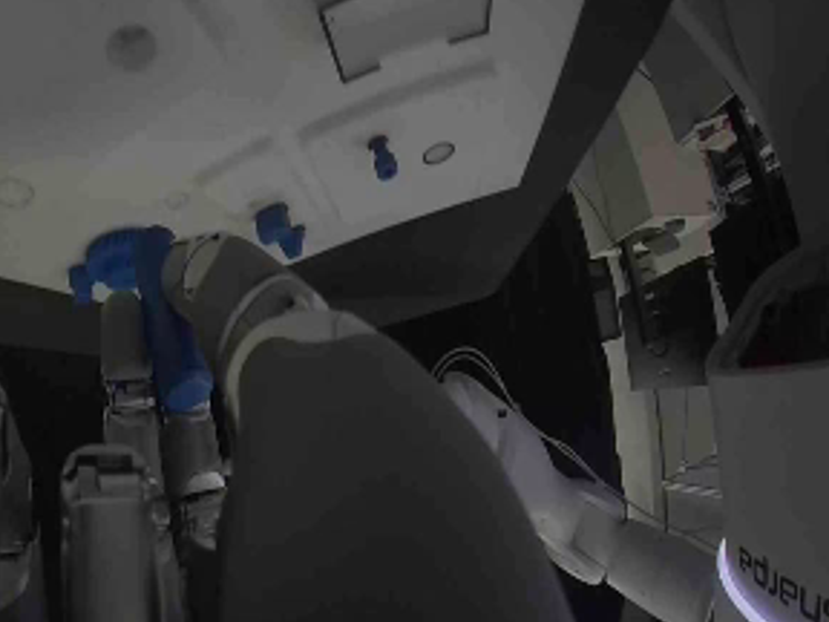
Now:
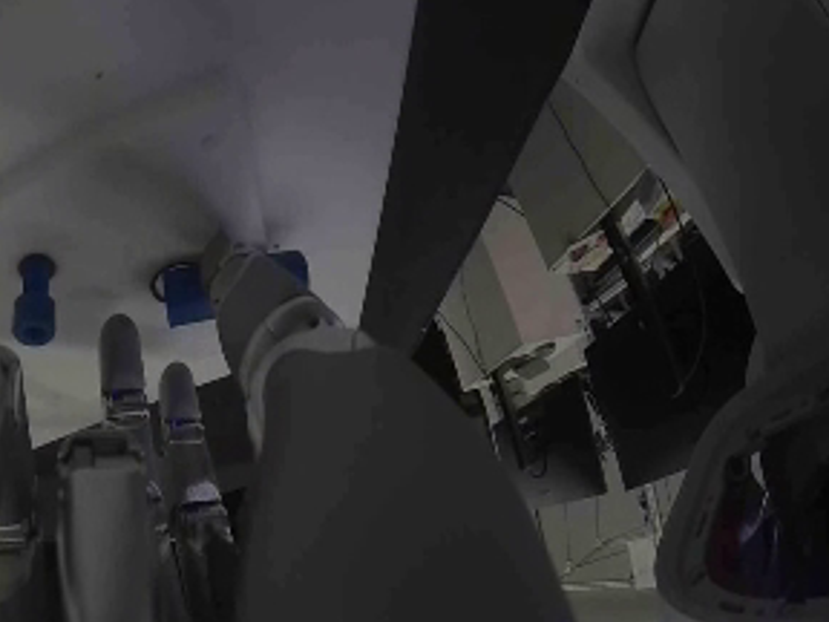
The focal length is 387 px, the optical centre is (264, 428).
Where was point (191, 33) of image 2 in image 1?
[479, 48]
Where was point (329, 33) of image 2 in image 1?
[532, 46]
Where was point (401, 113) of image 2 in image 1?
[559, 73]
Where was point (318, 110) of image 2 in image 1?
[521, 75]
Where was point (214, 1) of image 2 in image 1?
[491, 37]
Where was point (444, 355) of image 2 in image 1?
[574, 220]
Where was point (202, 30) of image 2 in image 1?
[483, 47]
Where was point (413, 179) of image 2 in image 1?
[562, 102]
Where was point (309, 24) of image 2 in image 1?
[525, 44]
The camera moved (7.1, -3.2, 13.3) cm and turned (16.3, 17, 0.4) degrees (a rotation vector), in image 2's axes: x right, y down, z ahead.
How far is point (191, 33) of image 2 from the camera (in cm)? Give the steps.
Match in image 1: (479, 48)
Lens distortion: too large to triangulate
Estimated depth ≈ 6.9 cm
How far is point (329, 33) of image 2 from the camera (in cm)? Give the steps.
Match in image 1: (532, 46)
Lens distortion: too large to triangulate
Estimated depth ≈ 7.7 cm
